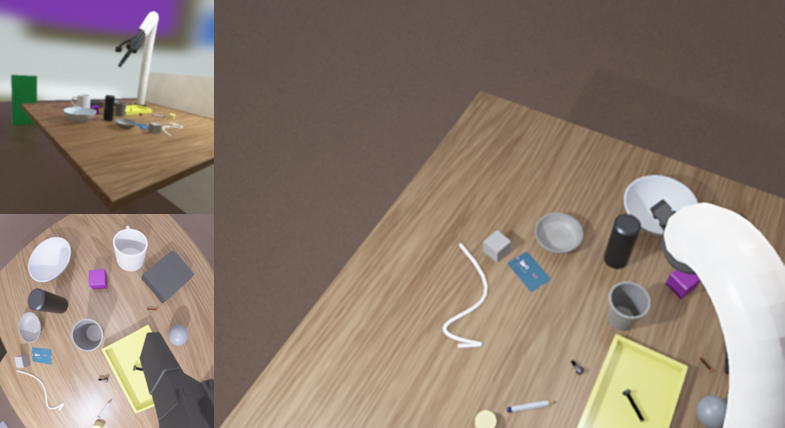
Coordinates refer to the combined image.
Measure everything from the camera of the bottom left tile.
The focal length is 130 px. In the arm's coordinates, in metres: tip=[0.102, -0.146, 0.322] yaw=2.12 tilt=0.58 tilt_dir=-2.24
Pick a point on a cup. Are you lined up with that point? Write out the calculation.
Cup: pixel (87, 335)
Going straight down, the gripper lands at: (113, 327)
Error right in the picture ≈ -0.075 m
Error up in the picture ≈ -0.022 m
Picture right, in the arm's axes = (cos(yaw), sin(yaw)) = (cos(2.12), sin(2.12)) = (-0.522, 0.853)
Picture up, in the arm's axes = (-sin(yaw), cos(yaw)) = (-0.853, -0.522)
Move = error right × picture right + error up × picture up = -0.075 × (-0.522, 0.853) + (-0.022) × (-0.853, -0.522) = (0.058, -0.052) m
Goal = tip + move = (0.102, -0.146) + (0.058, -0.052) = (0.160, -0.198) m
Distance to move = √(0.058² + (-0.052)²) = 0.078 m
Lined up (within 0.02 m)? 0.078 ≥ 0.02, so no
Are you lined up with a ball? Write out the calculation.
Ball: pixel (178, 335)
Going straight down, the gripper lands at: (113, 327)
Error right in the picture ≈ 0.169 m
Error up in the picture ≈ -0.015 m
Picture right, in the arm's axes = (cos(yaw), sin(yaw)) = (cos(2.12), sin(2.12)) = (-0.522, 0.853)
Picture up, in the arm's axes = (-sin(yaw), cos(yaw)) = (-0.853, -0.522)
Move = error right × picture right + error up × picture up = 0.169 × (-0.522, 0.853) + (-0.015) × (-0.853, -0.522) = (-0.075, 0.152) m
Goal = tip + move = (0.102, -0.146) + (-0.075, 0.152) = (0.027, 0.006) m
Distance to move = √((-0.075)² + 0.152²) = 0.169 m
Lined up (within 0.02 m)? 0.169 ≥ 0.02, so no
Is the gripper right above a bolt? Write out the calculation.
Bolt: pixel (152, 309)
Going straight down, the gripper lands at: (113, 327)
Error right in the picture ≈ 0.111 m
Error up in the picture ≈ 0.051 m
Picture right, in the arm's axes = (cos(yaw), sin(yaw)) = (cos(2.12), sin(2.12)) = (-0.522, 0.853)
Picture up, in the arm's axes = (-sin(yaw), cos(yaw)) = (-0.853, -0.522)
Move = error right × picture right + error up × picture up = 0.111 × (-0.522, 0.853) + 0.051 × (-0.853, -0.522) = (-0.101, 0.068) m
Goal = tip + move = (0.102, -0.146) + (-0.101, 0.068) = (0.001, -0.078) m
Distance to move = √((-0.101)² + 0.068²) = 0.122 m
Lined up (within 0.02 m)? 0.122 ≥ 0.02, so no
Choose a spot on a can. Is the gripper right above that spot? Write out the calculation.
Can: pixel (47, 302)
Going straight down, the gripper lands at: (113, 327)
Error right in the picture ≈ -0.139 m
Error up in the picture ≈ 0.060 m
Picture right, in the arm's axes = (cos(yaw), sin(yaw)) = (cos(2.12), sin(2.12)) = (-0.522, 0.853)
Picture up, in the arm's axes = (-sin(yaw), cos(yaw)) = (-0.853, -0.522)
Move = error right × picture right + error up × picture up = -0.139 × (-0.522, 0.853) + 0.060 × (-0.853, -0.522) = (0.021, -0.150) m
Goal = tip + move = (0.102, -0.146) + (0.021, -0.150) = (0.123, -0.296) m
Distance to move = √(0.021² + (-0.150)²) = 0.151 m
Lined up (within 0.02 m)? 0.151 ≥ 0.02, so no
